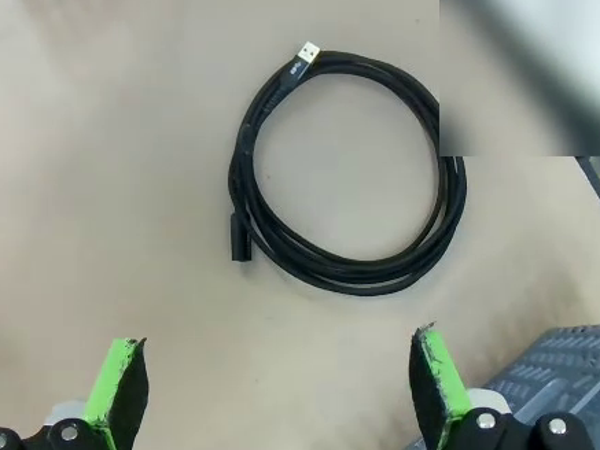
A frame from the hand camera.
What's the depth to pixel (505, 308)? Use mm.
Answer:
343 millimetres
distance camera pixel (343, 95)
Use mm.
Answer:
353 millimetres
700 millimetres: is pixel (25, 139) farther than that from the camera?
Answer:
no
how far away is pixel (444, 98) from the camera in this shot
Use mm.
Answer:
358 millimetres
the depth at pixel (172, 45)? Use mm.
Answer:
349 millimetres
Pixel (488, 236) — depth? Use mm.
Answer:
349 millimetres
